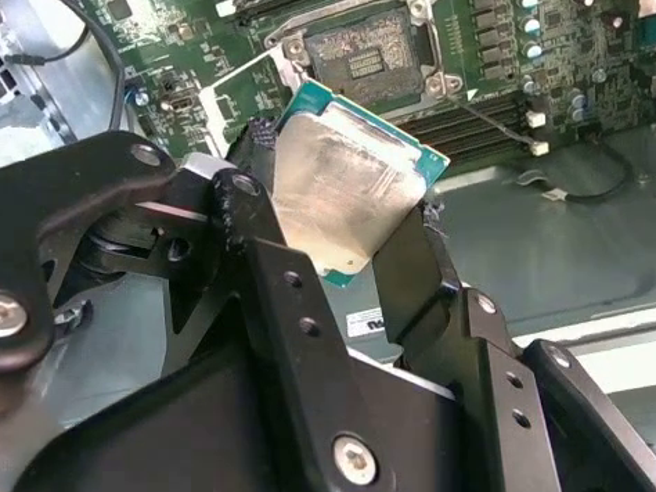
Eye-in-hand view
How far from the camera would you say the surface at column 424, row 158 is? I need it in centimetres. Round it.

It's about 14 centimetres away.

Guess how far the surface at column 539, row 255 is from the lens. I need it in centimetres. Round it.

That's 29 centimetres.

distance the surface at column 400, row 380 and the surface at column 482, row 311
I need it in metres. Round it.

Somewhere around 0.04 metres.

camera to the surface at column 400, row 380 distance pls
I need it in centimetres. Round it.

The surface at column 400, row 380 sits about 9 centimetres away.

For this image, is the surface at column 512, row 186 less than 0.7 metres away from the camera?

yes

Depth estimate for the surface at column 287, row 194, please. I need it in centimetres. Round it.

Approximately 15 centimetres.

